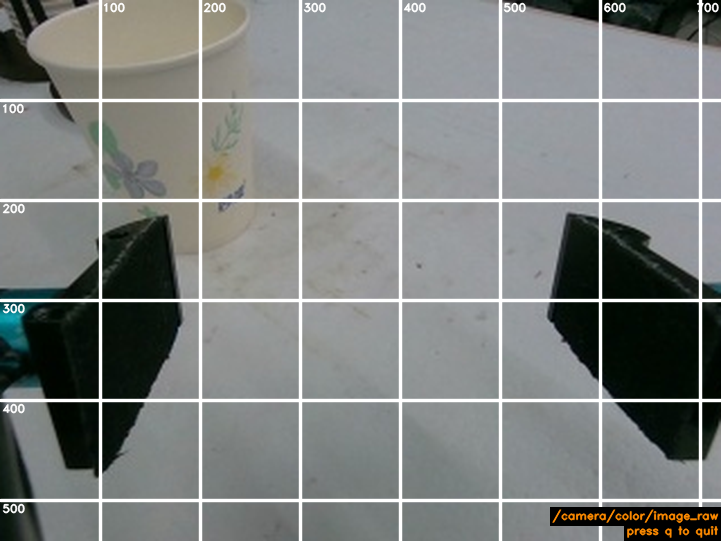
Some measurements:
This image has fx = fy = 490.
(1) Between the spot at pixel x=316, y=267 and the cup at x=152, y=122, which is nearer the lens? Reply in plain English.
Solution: Looks like the cup at x=152, y=122.
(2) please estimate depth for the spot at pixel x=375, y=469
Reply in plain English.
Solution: That's 5.3 in.
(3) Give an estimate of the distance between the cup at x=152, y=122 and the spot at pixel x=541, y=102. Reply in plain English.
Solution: 9.0 in or so.
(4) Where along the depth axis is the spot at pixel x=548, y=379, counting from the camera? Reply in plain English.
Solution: It's about 6.2 in away.
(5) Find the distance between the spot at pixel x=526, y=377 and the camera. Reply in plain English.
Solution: Roughly 6.2 in from the viewpoint.
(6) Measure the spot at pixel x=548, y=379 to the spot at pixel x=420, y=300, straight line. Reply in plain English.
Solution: They're about 1.9 in apart.
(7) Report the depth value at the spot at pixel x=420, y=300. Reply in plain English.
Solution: Estimated at 7.0 in.
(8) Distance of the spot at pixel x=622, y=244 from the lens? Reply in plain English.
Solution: I'd estimate 3.6 in.
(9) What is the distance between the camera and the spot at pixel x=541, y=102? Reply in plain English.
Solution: It's 11.5 in away.
